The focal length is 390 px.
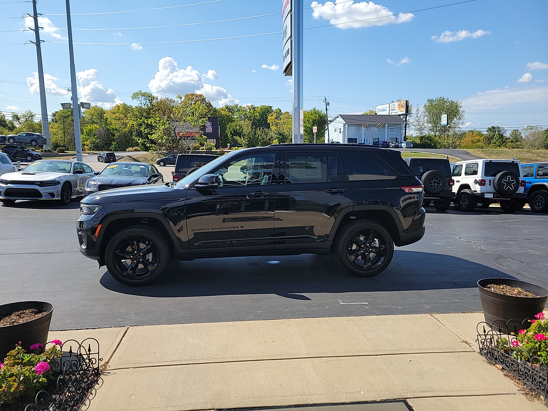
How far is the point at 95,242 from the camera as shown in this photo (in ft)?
17.1

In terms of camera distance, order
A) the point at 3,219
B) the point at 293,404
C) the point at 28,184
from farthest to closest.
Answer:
the point at 28,184 > the point at 3,219 > the point at 293,404

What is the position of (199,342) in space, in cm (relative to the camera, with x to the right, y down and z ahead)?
(-71, 131, 372)

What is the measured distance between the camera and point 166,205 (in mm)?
5242

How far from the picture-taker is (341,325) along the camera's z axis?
13.4ft

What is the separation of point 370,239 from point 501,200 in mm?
9873

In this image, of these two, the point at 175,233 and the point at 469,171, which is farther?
the point at 469,171

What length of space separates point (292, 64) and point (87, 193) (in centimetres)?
932

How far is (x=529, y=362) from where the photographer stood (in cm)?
307

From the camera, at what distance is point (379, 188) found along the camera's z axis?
18.7 feet

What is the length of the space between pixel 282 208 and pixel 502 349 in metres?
3.05

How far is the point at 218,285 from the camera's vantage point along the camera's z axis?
17.9 ft

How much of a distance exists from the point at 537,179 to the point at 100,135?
7704cm

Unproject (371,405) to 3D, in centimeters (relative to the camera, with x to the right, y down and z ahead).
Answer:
(70, 144, 280)

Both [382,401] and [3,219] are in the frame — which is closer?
[382,401]

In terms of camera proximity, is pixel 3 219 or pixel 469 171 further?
pixel 469 171

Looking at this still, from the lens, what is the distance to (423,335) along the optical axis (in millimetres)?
3879

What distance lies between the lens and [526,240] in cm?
867

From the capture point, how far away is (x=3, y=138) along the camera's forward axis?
44.0 m

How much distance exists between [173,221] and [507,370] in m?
4.03

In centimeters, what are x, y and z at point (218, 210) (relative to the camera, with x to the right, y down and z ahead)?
(-76, 7, 531)

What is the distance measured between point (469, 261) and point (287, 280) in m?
3.44

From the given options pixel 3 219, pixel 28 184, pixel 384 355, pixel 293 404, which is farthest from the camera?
pixel 28 184
